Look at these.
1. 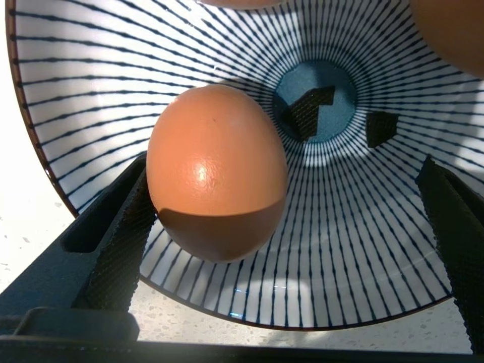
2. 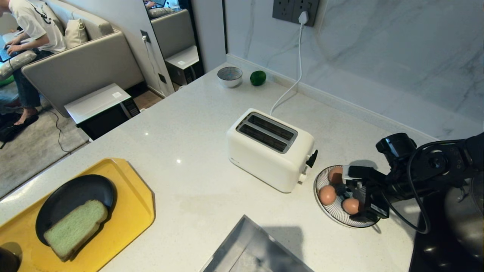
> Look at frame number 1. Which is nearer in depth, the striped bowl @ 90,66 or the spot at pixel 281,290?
striped bowl @ 90,66
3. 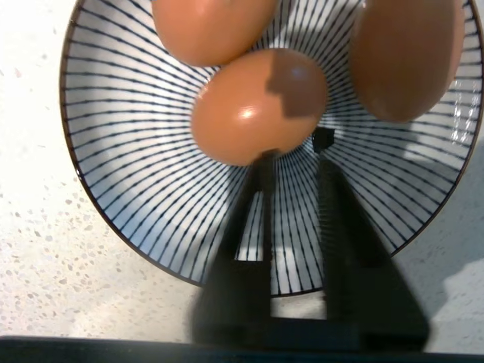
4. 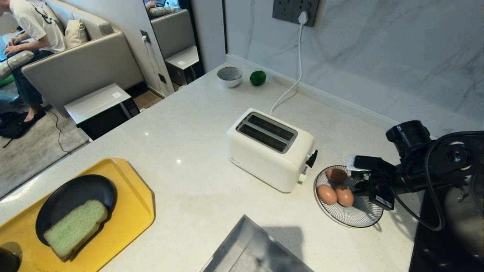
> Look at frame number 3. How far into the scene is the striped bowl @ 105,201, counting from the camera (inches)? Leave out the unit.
6.1
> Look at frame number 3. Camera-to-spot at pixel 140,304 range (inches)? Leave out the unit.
8.5
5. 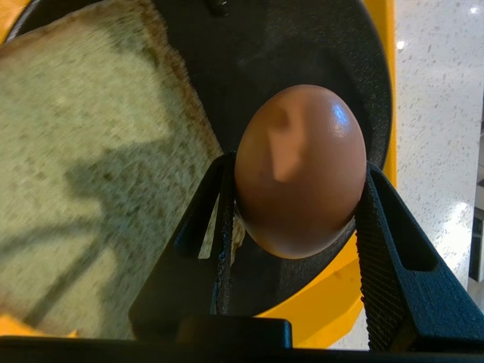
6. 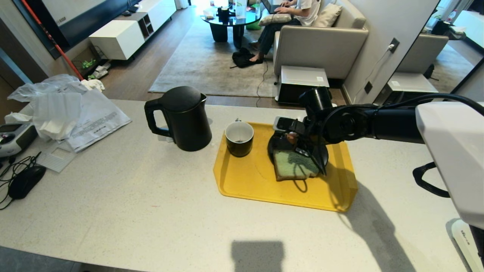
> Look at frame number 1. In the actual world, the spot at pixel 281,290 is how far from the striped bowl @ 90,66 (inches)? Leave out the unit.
4.4
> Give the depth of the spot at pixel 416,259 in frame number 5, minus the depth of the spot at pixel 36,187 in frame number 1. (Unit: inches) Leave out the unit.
-2.9
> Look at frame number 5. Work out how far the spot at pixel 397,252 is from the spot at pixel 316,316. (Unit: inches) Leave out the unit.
7.9
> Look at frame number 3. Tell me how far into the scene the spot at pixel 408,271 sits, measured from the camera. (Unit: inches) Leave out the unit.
8.4
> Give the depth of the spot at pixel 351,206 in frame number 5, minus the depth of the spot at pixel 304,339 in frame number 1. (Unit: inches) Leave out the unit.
-3.5
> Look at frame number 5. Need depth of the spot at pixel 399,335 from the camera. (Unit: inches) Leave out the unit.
2.6
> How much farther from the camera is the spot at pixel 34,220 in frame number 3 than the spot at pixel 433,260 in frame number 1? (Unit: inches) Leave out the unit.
2.3
